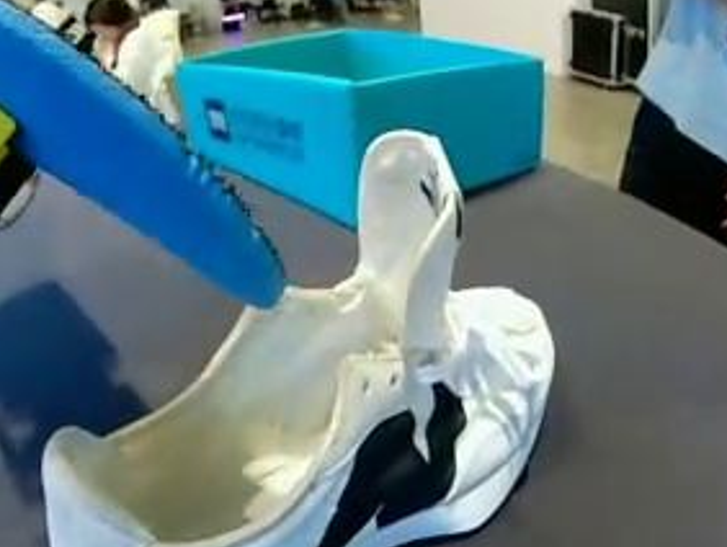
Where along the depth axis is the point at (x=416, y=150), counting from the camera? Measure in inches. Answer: 8.2 in
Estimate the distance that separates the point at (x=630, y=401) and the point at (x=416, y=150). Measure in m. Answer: 0.229 m
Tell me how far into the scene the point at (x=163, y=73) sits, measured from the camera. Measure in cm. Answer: 203.4 cm
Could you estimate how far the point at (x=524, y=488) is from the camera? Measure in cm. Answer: 26.8 cm
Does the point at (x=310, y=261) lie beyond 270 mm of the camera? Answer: yes
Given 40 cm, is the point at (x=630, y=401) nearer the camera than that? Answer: yes
